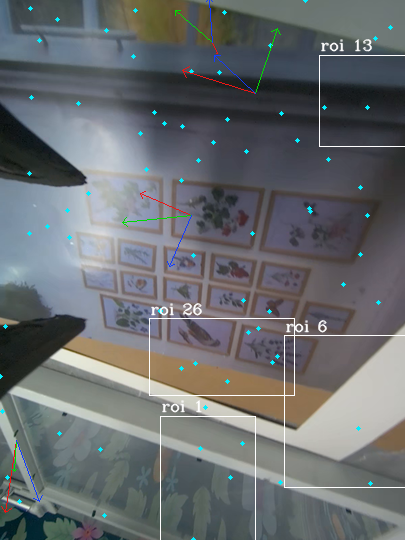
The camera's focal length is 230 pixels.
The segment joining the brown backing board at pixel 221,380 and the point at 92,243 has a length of 151 mm.
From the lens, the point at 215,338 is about 177 mm away.
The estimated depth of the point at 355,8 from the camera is 78 mm.
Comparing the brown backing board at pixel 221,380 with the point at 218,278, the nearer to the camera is the point at 218,278.
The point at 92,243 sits 154 mm from the camera.
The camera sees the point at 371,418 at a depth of 188 mm.
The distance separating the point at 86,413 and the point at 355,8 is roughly 328 mm.
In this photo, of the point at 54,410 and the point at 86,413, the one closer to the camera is the point at 86,413.
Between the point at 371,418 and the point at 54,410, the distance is 326 mm.
